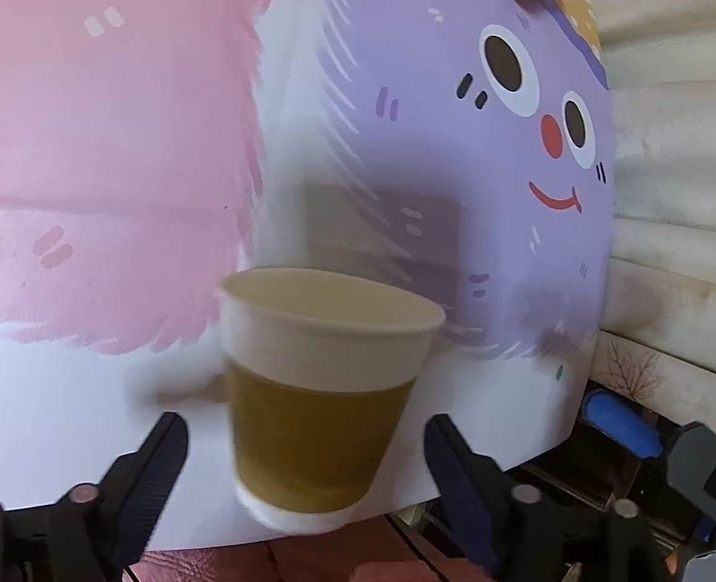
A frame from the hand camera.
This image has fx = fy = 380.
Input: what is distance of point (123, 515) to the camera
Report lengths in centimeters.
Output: About 5.7 cm.
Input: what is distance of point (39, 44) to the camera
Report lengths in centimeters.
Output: About 8.8 cm.
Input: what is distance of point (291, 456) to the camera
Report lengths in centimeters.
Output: About 10.5 cm.
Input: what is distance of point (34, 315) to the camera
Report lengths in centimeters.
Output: About 10.9 cm.
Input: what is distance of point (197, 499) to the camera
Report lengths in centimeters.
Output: About 15.6 cm.
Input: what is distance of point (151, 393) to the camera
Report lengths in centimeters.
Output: About 13.9 cm.
